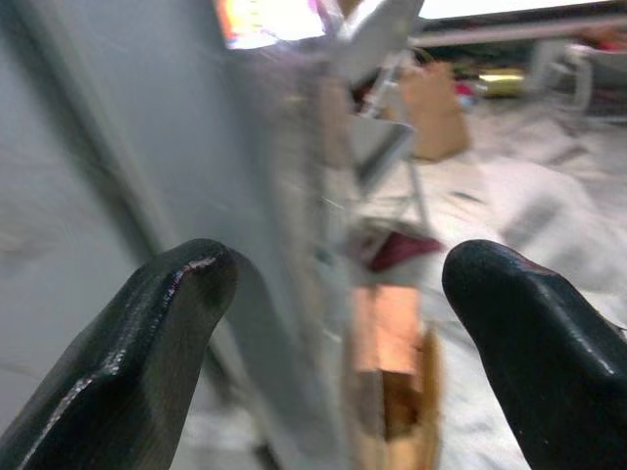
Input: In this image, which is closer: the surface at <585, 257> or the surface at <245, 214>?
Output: the surface at <245, 214>
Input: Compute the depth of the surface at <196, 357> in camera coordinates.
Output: about 8.0 cm
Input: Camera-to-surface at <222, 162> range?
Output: about 9.3 cm
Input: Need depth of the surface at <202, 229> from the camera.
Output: about 9.7 cm
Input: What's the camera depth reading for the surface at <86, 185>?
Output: about 9.4 cm
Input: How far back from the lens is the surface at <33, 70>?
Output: about 8.1 cm
